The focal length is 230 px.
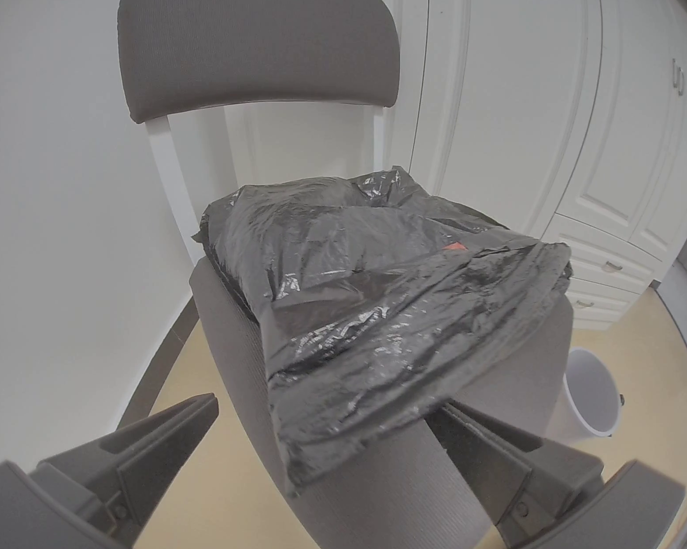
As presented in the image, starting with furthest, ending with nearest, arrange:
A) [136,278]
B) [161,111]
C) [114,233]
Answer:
1. [136,278]
2. [114,233]
3. [161,111]

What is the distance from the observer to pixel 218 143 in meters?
0.500

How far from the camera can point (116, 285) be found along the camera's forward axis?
1.204 ft

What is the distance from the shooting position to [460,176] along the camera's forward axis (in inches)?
17.68

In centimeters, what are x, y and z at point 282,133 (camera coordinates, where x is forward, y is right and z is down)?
(42.6, -12.2, -30.0)

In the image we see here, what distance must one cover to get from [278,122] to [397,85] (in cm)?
24.6

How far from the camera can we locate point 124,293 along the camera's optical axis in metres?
0.390

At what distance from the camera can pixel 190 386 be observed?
1.699ft

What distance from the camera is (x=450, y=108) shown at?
1.190 feet

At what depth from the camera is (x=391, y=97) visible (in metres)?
0.326

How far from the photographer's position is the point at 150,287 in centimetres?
47.6

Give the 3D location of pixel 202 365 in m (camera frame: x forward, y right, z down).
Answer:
(0.573, -0.419, 0.274)

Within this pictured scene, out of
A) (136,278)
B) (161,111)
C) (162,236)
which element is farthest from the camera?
(162,236)

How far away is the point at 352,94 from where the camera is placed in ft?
0.899

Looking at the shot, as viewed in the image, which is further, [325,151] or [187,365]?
[187,365]

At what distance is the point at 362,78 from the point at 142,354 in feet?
2.498

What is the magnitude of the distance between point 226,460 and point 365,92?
0.777 meters

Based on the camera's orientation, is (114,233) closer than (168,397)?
Yes

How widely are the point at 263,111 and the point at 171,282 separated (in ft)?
1.719

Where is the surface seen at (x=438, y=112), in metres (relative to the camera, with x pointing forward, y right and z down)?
(0.371, 0.187, -0.311)

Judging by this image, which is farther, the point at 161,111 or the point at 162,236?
the point at 162,236

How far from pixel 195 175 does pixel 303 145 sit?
12.00 inches

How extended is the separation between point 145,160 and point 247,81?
441 mm
